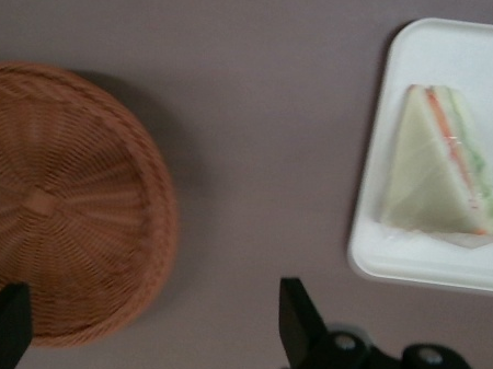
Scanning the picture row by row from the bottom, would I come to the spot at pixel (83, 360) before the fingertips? Yes.
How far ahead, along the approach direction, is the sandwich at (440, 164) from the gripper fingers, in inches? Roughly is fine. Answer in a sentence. Ignoring sideways offset, the sandwich at (440, 164) is ahead of the fingertips along the tool axis by 9in.
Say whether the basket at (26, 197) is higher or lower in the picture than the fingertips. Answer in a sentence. The basket at (26, 197) is higher in the picture.
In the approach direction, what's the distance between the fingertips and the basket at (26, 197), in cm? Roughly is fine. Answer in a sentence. Ignoring sideways offset, the basket at (26, 197) is ahead of the fingertips along the tool axis by 28cm.
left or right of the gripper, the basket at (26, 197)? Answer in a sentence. The basket at (26, 197) is positioned to the gripper's left.
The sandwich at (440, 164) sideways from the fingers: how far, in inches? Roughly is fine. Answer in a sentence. The lateral offset of the sandwich at (440, 164) from the gripper fingertips is 9in right.
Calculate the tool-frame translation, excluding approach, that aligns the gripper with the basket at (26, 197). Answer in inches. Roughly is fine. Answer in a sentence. The sideways and vertical offset from the gripper's axis to the basket at (26, 197) is 7in left and 2in down.
